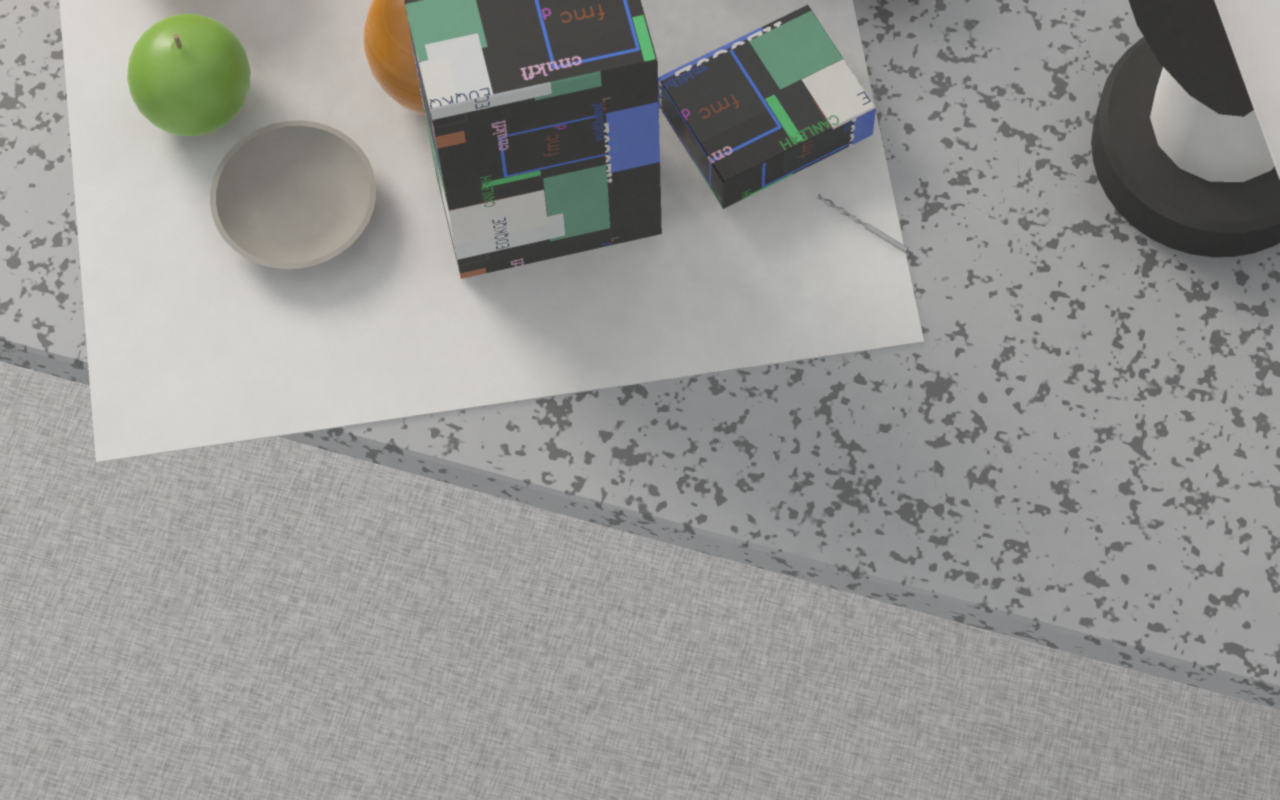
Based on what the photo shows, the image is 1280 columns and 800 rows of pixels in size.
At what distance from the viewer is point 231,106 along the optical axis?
1.375 m

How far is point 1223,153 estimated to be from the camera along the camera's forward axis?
4.330ft

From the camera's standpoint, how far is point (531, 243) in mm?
1352

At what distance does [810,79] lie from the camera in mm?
1377

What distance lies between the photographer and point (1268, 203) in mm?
1341

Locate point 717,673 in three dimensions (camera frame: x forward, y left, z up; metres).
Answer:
(2.174, -0.060, -0.213)

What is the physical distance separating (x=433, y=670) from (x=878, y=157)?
89.9cm

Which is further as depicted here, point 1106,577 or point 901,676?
point 901,676

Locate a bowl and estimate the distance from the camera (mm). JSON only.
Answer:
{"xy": [293, 194], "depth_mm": 1386}

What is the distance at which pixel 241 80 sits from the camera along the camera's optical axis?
54.11 inches

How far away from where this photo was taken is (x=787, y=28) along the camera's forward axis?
4.555 ft

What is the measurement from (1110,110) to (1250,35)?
252 mm

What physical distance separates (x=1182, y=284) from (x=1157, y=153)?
0.215 ft

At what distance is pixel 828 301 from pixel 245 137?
30.0cm

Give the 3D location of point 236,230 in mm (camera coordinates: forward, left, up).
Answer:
(1372, 198, 83)

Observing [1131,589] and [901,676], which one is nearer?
[1131,589]

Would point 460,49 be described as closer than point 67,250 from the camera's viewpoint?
Yes

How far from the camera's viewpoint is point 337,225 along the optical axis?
1.378 m
